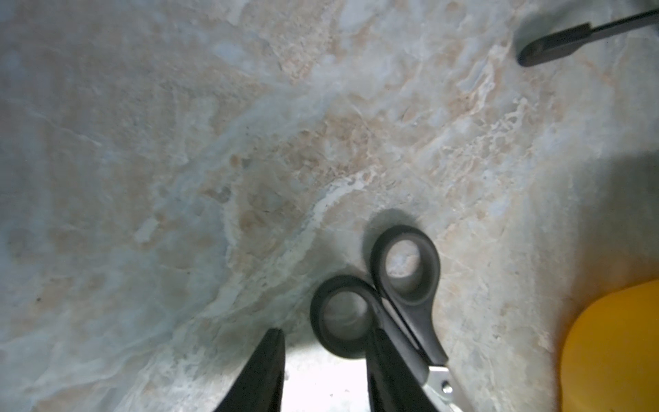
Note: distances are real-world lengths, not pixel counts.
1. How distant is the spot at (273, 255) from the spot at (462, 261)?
Close to 9.4 centimeters.
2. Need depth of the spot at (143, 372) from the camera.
The spot at (143, 372) sits about 9.3 centimeters away.
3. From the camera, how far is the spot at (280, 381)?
Looks like 9.1 centimeters.
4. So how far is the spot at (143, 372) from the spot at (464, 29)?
Somewhere around 20.4 centimeters.
